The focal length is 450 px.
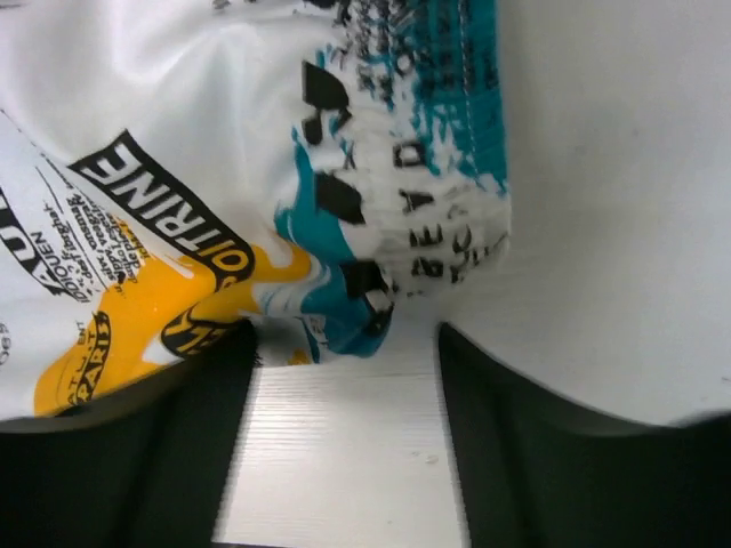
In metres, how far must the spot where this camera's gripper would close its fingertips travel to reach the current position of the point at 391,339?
0.015

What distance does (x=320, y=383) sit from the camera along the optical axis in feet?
0.560

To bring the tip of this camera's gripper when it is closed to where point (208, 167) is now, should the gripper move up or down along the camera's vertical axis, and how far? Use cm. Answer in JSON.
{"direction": "up", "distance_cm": 4.2}

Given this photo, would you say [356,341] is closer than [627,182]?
No

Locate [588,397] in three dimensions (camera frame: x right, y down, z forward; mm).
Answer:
(75, 39, 149)

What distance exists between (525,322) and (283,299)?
0.237 feet

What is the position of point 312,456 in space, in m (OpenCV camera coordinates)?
(-0.024, 0.079, 0.203)

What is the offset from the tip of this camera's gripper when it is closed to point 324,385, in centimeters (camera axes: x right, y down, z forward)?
(-0.9, 2.3, 2.1)

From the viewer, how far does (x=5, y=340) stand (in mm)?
163

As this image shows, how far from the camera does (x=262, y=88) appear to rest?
91 mm

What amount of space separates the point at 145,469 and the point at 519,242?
0.099 meters

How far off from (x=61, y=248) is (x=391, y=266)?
109 mm

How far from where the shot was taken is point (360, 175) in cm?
9.1

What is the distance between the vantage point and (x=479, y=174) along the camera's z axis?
0.287ft

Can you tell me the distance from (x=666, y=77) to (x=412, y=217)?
0.059 metres

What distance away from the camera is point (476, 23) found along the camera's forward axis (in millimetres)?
82

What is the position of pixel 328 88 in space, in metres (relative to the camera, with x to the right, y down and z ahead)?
(-0.007, -0.039, 0.089)

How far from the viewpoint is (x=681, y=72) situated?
0.089 metres

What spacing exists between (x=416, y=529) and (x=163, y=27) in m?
0.235

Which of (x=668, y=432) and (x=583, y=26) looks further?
(x=583, y=26)

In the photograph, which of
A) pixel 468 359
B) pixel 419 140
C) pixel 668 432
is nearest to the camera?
pixel 668 432

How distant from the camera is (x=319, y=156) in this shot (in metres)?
0.091

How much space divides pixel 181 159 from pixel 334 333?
0.058m

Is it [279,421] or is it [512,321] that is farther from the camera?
[279,421]

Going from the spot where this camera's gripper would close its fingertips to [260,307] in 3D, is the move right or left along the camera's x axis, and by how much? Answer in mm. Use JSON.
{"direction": "left", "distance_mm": 22}

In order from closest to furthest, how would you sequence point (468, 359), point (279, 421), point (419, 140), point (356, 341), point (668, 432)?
1. point (668, 432)
2. point (419, 140)
3. point (468, 359)
4. point (356, 341)
5. point (279, 421)

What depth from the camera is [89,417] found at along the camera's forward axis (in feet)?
0.230
